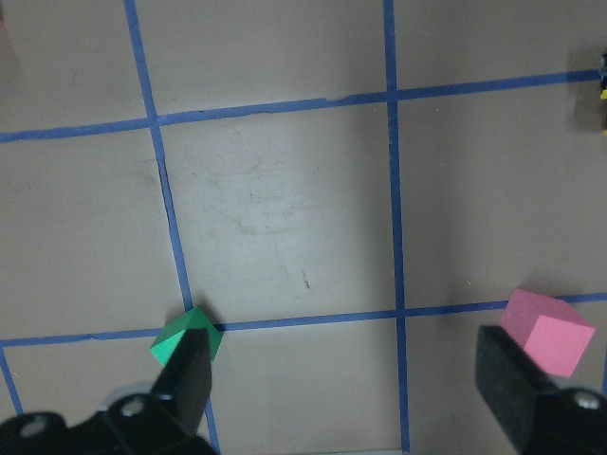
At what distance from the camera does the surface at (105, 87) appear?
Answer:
43.3 cm
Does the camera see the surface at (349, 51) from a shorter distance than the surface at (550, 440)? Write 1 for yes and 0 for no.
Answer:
0
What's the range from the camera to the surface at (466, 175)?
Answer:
45.1 cm
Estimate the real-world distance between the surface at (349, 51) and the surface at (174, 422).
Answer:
38.8 cm
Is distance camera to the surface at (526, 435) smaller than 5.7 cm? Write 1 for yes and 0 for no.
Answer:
0
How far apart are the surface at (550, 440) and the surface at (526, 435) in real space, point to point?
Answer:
2.5 cm
